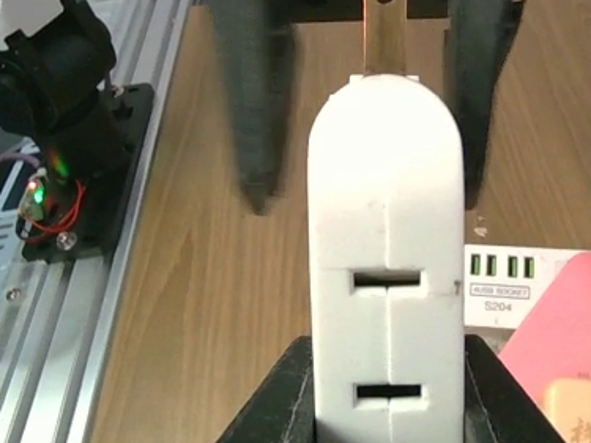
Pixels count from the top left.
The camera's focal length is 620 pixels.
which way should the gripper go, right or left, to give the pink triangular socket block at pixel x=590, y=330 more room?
left
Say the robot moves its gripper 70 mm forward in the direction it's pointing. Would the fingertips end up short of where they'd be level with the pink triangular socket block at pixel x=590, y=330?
yes
